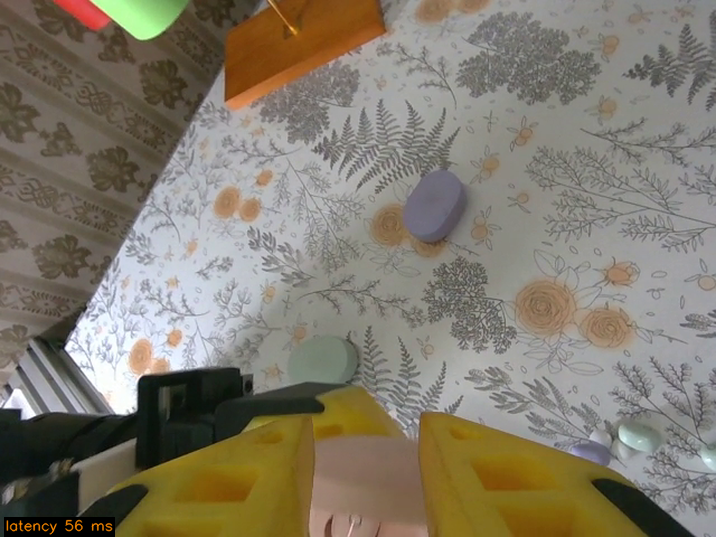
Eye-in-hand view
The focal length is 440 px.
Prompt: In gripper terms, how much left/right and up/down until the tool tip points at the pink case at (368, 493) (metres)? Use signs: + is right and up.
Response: [0.001, -0.025]

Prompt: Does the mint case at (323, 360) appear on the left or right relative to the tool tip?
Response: left

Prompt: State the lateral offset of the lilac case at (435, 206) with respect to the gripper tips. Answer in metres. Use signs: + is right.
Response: 0.061

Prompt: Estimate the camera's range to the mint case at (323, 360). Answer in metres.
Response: 0.357

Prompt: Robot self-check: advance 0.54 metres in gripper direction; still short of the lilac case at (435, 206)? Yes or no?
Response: No

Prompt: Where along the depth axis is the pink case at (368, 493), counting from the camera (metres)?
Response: 0.109

